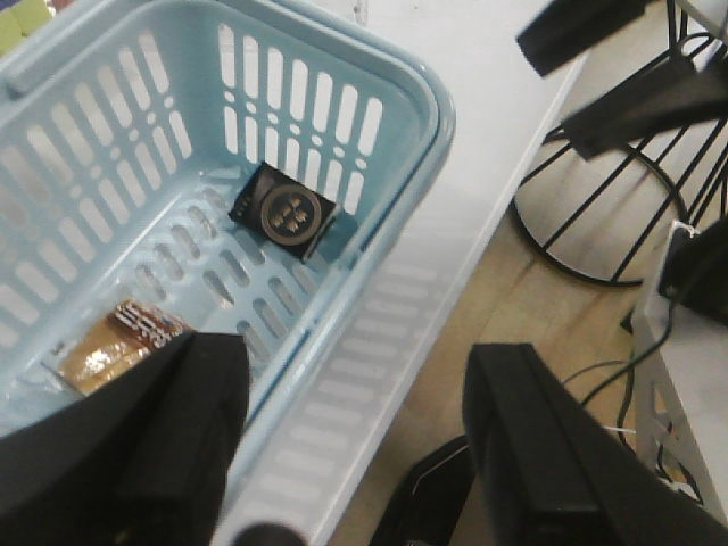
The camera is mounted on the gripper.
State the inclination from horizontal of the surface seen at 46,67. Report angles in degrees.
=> 72°
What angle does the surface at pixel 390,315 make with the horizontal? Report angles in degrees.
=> 0°
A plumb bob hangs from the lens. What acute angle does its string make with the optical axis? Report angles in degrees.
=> 26°
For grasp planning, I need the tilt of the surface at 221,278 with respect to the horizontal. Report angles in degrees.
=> 0°
